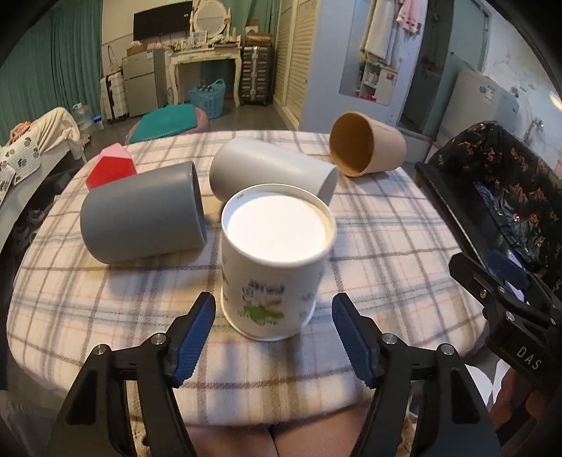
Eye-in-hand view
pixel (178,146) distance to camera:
0.303 m
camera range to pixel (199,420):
0.096 m
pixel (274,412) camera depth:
0.104 m
